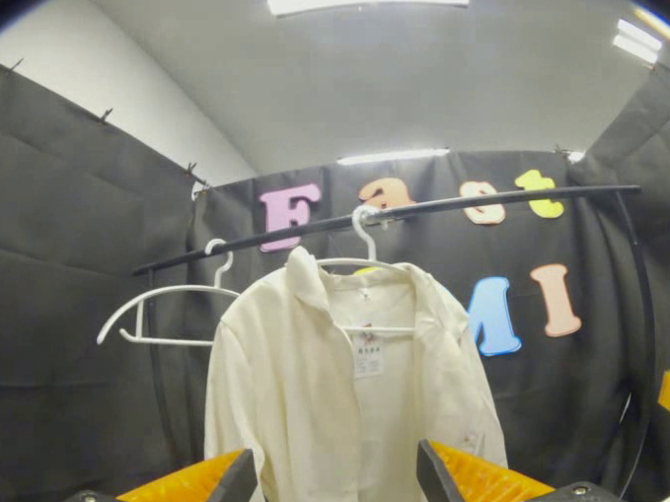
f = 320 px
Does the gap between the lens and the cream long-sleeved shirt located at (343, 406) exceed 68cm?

No.

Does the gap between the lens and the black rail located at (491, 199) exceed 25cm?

Yes.

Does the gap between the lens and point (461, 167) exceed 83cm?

Yes.

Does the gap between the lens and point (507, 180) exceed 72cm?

Yes.

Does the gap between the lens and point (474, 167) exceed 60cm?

Yes.

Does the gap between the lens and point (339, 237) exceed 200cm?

No.

